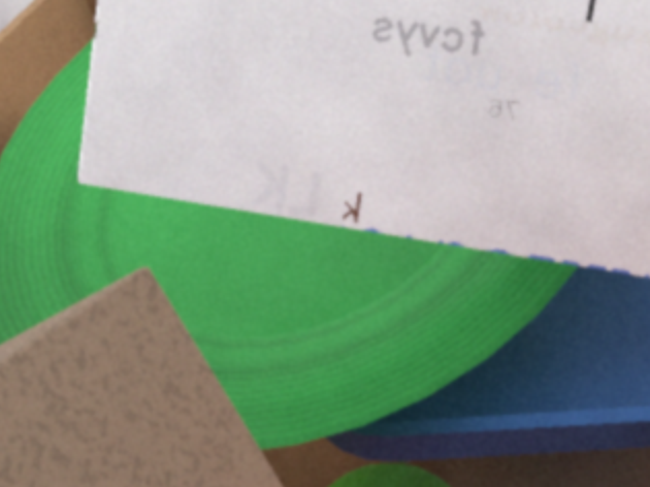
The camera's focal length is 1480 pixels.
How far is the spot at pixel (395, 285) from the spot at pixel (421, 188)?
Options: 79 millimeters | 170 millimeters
79 millimeters
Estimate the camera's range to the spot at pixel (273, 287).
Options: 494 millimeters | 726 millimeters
494 millimeters
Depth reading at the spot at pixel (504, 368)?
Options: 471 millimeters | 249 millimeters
471 millimeters
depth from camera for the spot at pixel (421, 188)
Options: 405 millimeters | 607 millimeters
405 millimeters
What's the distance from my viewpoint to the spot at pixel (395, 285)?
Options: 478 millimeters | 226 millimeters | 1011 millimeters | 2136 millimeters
478 millimeters
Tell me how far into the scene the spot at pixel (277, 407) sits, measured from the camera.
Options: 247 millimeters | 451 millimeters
451 millimeters
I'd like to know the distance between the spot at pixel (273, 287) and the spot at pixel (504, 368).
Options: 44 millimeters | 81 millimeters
81 millimeters
